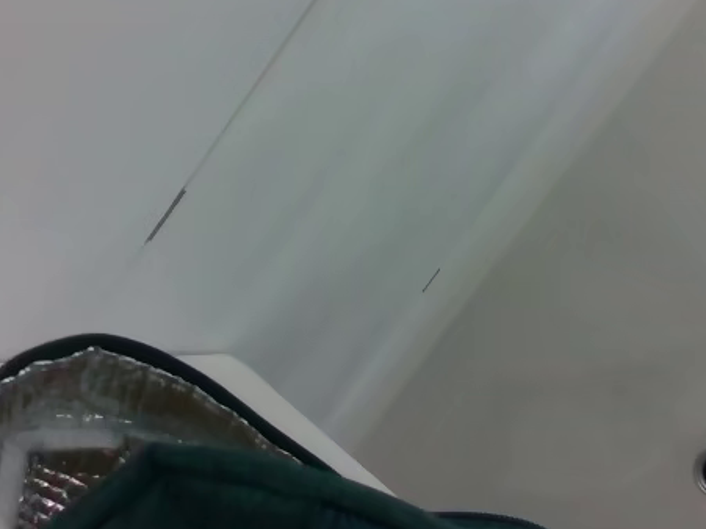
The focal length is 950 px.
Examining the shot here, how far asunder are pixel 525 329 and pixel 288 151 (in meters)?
1.007

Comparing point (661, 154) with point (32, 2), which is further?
point (661, 154)

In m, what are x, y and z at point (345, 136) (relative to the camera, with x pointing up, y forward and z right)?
(0.106, 0.784, -0.006)

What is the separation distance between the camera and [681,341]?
1.574 metres

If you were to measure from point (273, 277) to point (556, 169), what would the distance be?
2.747ft

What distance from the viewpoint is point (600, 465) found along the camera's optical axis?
159.5 centimetres

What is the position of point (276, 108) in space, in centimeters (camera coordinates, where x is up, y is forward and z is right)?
(10.8, 65.8, -5.3)

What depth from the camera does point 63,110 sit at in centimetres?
48.3

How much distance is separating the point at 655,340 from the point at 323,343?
710 mm

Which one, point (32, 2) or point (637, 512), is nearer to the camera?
point (32, 2)

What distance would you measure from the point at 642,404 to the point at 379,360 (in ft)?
1.575

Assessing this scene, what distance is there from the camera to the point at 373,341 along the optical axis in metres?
1.300

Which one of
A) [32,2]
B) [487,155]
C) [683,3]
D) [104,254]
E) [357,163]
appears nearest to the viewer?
[32,2]

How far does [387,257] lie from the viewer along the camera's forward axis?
3.597 feet

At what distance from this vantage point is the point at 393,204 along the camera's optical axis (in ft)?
3.256

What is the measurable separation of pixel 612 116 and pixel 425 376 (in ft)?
1.815

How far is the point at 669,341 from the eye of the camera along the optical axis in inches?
62.17

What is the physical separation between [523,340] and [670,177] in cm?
36.8

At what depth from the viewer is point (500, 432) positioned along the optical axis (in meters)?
1.640

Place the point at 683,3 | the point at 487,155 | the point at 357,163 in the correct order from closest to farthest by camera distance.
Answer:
1. the point at 357,163
2. the point at 487,155
3. the point at 683,3

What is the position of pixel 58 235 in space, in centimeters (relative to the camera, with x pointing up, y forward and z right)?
(1.7, 55.0, -16.9)

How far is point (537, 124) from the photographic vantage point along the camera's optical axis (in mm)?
1260

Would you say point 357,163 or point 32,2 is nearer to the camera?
point 32,2
